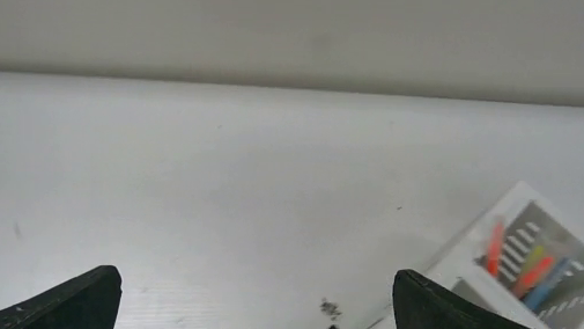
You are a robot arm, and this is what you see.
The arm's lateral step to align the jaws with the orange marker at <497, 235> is 16.1 cm to the right.
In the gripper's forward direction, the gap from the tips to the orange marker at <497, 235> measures 11.0 cm.
